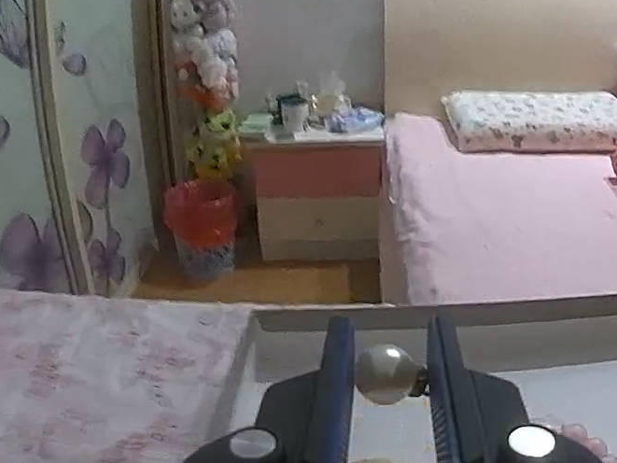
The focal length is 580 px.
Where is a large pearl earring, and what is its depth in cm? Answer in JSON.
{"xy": [387, 373], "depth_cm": 12.0}
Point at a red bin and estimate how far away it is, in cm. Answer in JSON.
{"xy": [202, 225], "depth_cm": 186.4}
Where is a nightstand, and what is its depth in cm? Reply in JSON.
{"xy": [314, 183], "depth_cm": 194.4}
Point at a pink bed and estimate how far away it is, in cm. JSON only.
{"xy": [533, 220], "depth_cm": 130.7}
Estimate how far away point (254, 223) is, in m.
2.09
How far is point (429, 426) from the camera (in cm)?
27.5
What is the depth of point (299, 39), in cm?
212.7
